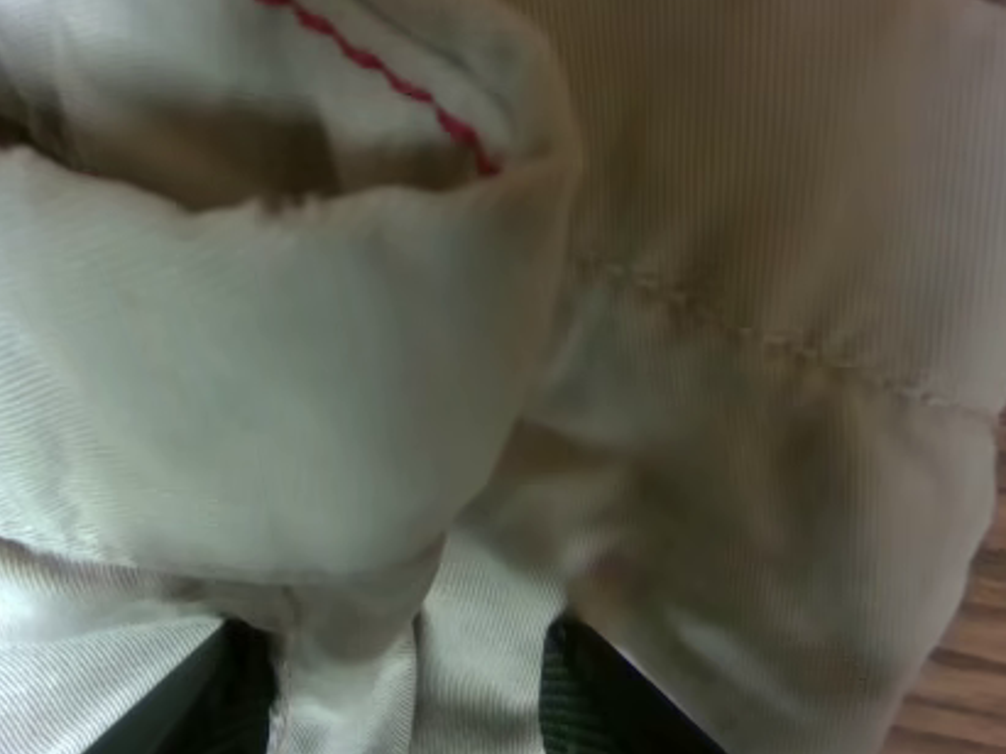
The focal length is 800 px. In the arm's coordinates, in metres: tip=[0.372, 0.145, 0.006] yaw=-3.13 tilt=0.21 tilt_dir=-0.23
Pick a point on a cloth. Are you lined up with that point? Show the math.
Cloth: pixel (370, 292)
Going straight down, the gripper lands at: (412, 631)
Offset right in the picture ~ -0.003 m
Offset up in the picture ~ 0.045 m
Picture right, in the arm's axes = (cos(yaw), sin(yaw)) = (cos(-3.13), sin(-3.13)) = (-1.000, -0.012)
Picture up, in the arm's axes = (-sin(yaw), cos(yaw)) = (0.012, -1.000)
Move = offset right * picture right + offset up * picture up = -0.003 * (-1.000, -0.012) + 0.045 * (0.012, -1.000) = (0.004, -0.045) m
Target = tip + move = (0.372, 0.145) + (0.004, -0.045) = (0.376, 0.100) m
Length of the move = sqrt(0.004**2 + (-0.045)**2) = 0.045 m
Lined up (within 0.02 m)? 0.045 >= 0.02, so no
